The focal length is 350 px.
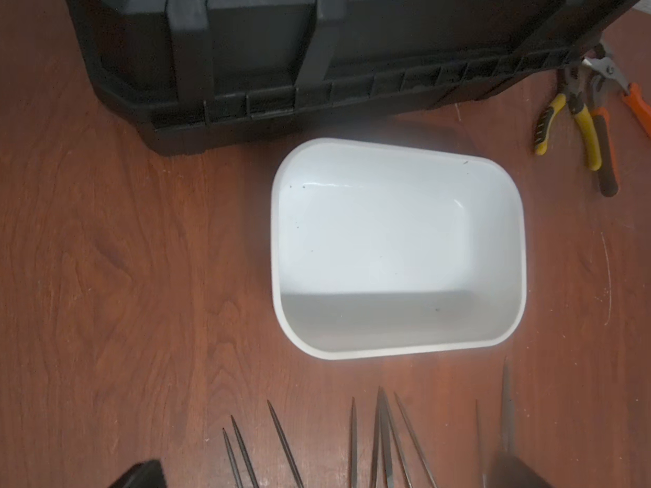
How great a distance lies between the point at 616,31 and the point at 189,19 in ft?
2.078

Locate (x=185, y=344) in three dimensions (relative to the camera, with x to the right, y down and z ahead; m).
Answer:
(-0.120, 0.081, 0.298)

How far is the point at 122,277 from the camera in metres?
0.289

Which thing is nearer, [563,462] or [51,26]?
[51,26]

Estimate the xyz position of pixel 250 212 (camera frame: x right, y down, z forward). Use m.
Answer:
(-0.069, -0.026, 0.328)

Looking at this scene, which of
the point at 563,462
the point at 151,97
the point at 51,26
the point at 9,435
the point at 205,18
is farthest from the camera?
the point at 563,462

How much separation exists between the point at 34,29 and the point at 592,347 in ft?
2.172

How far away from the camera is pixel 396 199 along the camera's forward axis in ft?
1.224

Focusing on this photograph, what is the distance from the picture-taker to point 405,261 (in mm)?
369

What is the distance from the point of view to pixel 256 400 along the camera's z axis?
0.310m

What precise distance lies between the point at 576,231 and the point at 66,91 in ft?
1.870

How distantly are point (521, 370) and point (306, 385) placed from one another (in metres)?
0.264

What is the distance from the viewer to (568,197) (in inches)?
18.13

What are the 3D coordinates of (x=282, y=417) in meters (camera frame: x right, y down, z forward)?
(-0.040, 0.150, 0.316)

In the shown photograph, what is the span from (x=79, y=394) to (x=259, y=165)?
0.230 metres

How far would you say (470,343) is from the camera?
31.1cm

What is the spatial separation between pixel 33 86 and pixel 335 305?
29.8 cm

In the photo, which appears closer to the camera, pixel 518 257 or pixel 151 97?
pixel 151 97

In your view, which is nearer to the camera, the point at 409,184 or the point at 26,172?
the point at 26,172

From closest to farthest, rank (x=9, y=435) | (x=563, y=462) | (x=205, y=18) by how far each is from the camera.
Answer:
(x=205, y=18) < (x=9, y=435) < (x=563, y=462)

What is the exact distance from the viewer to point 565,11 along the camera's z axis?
0.857ft

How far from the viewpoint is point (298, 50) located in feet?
0.693

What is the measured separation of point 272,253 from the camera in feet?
0.867
